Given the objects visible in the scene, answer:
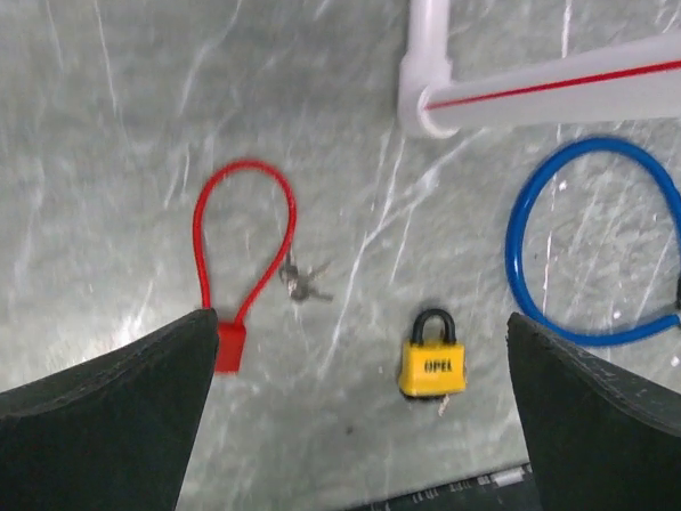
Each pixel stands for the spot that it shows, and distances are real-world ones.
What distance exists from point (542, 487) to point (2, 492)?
10.4 cm

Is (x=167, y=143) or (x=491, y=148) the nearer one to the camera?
(x=167, y=143)

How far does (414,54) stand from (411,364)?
213mm

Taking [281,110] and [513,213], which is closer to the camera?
[281,110]

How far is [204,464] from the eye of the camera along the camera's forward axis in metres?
0.356

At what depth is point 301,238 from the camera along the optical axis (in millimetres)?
340

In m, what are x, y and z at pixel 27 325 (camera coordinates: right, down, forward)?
(-0.185, 0.042, 0.307)

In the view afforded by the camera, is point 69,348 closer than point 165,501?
No

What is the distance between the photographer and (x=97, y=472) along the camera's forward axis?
89 mm

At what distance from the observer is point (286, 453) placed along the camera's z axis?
1.221ft

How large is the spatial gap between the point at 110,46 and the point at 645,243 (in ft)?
1.454

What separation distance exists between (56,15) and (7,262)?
14.0 centimetres

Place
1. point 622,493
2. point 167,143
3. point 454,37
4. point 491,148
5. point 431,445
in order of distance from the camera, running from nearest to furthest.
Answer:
point 622,493, point 167,143, point 454,37, point 491,148, point 431,445

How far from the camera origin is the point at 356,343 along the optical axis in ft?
1.208

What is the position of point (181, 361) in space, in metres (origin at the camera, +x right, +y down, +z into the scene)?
(-0.039, 0.026, 0.125)

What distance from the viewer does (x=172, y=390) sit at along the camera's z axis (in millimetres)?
119

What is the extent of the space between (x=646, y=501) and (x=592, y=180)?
1.254ft

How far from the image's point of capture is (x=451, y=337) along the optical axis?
0.374m

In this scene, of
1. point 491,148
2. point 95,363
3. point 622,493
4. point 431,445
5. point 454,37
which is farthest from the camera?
point 431,445

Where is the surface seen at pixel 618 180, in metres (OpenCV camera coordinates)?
(0.239, -0.064, 0.403)

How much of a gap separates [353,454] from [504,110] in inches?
11.40

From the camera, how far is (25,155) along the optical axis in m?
0.288

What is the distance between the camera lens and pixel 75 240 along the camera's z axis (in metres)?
0.304
